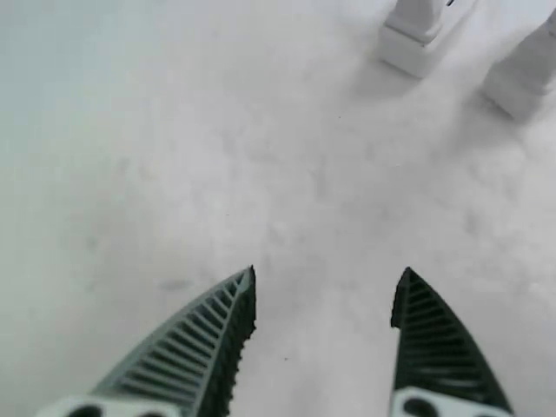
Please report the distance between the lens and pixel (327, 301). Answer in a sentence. Pixel (327, 301) sits 17.4 centimetres from the camera.
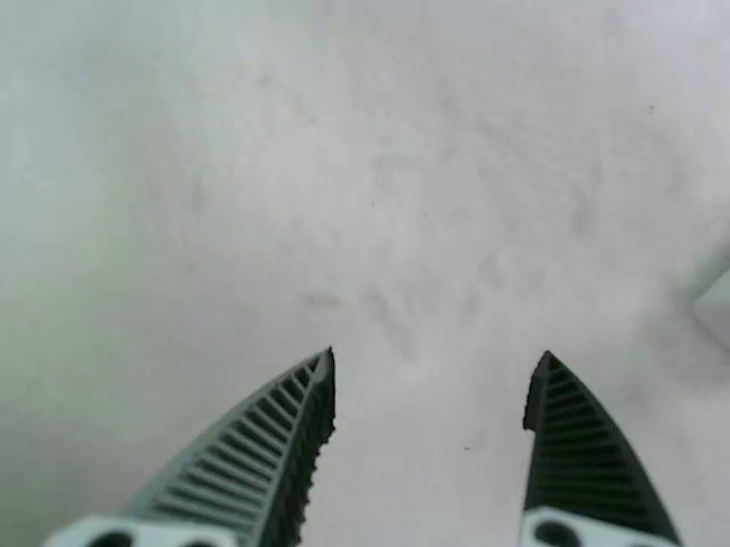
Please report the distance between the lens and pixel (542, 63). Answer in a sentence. Pixel (542, 63) sits 16.4 centimetres from the camera.
